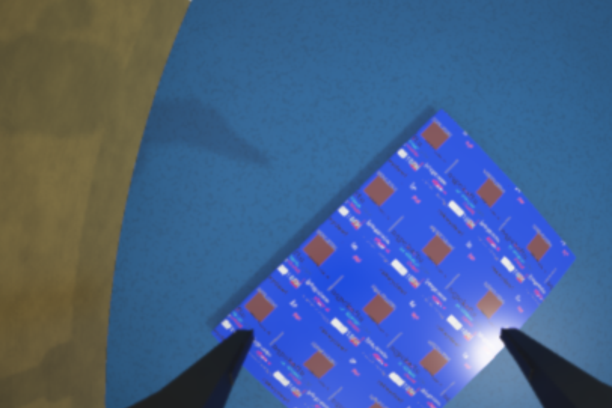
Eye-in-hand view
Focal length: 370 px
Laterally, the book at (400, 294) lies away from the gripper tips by 2.5 cm right.
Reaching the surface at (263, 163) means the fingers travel 7.7 cm left, 4.6 cm up and 17.2 cm forward.
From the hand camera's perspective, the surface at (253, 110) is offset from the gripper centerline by 8.7 cm up.
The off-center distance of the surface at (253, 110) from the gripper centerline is 8.6 cm left.
